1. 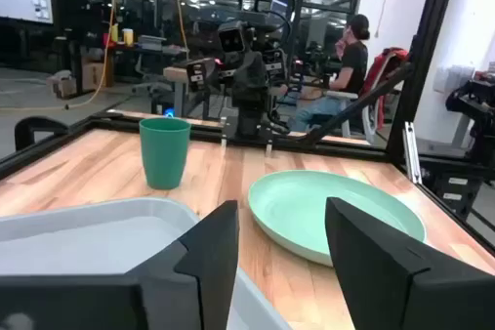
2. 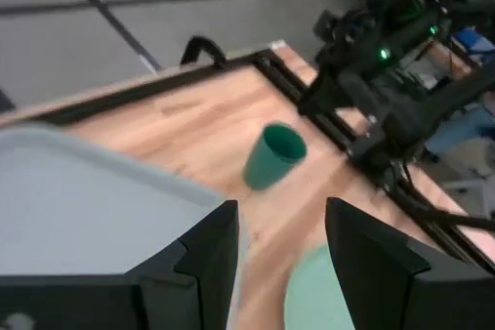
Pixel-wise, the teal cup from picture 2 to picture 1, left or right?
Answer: left
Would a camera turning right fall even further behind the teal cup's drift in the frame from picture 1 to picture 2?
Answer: no
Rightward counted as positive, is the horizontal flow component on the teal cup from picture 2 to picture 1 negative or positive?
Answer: negative
